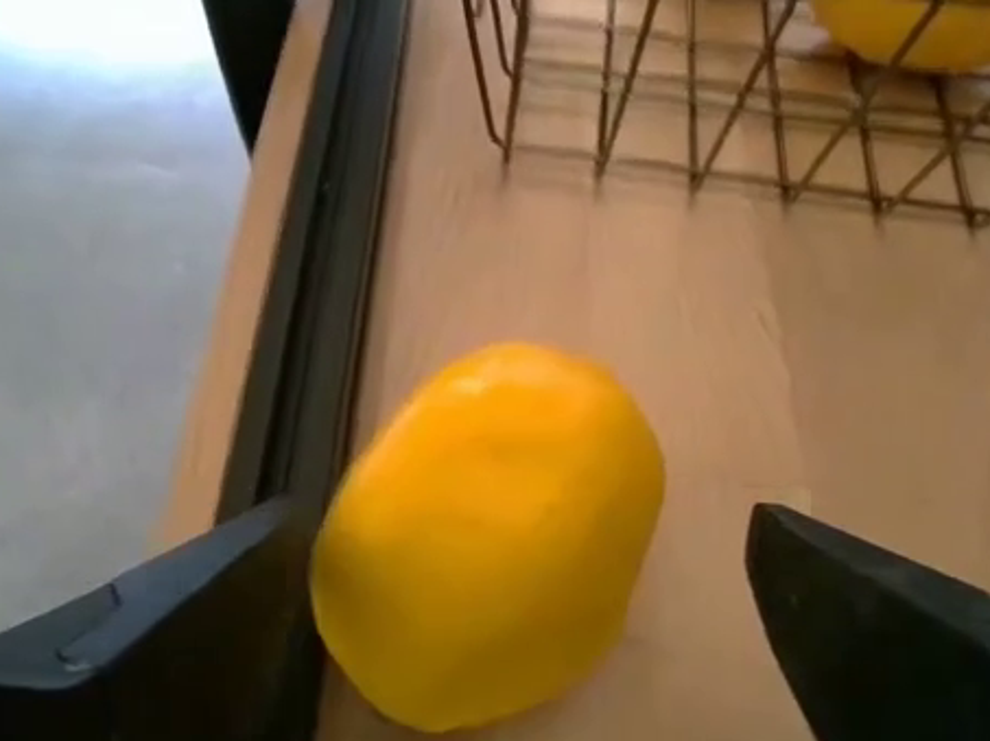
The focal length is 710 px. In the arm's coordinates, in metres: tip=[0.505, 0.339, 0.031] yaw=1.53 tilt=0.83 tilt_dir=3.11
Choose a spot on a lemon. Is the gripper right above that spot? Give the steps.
Lemon: pixel (488, 527)
Spot straight below the gripper: (532, 523)
Offset right in the image ~ -0.007 m
Offset up in the image ~ -0.004 m
Image right, in the arm's axes = (cos(yaw), sin(yaw)) = (cos(1.53), sin(1.53)) = (0.041, 0.999)
Image up, in the arm's axes = (-sin(yaw), cos(yaw)) = (-0.999, 0.041)
Move = offset right * image right + offset up * image up = -0.007 * (0.041, 0.999) + (-0.004) * (-0.999, 0.041) = (0.004, -0.007) m
Goal = tip + move = (0.505, 0.339) + (0.004, -0.007) = (0.509, 0.332) m
Distance to move = sqrt(0.004**2 + (-0.007)**2) = 0.008 m
Lined up (within 0.02 m)? 0.008 < 0.02, so yes
